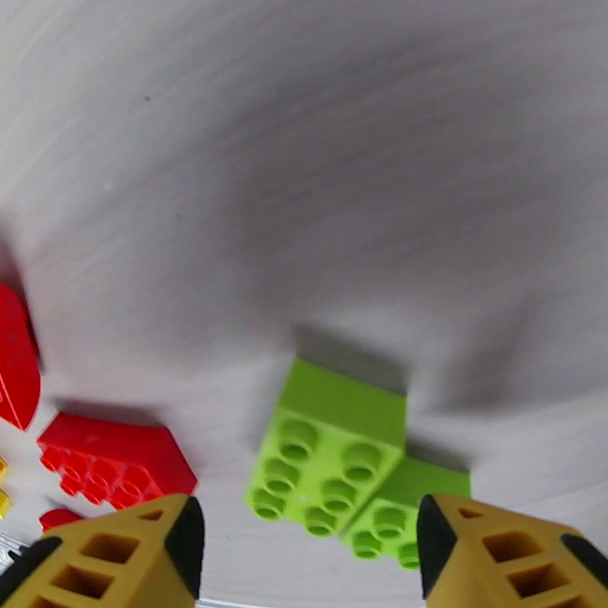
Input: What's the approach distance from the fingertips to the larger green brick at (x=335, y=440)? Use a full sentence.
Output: Along the tool axis, the larger green brick at (x=335, y=440) sits beyond the tool tip by 1.2 cm.
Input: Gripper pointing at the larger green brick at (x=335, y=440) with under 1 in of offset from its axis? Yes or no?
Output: yes
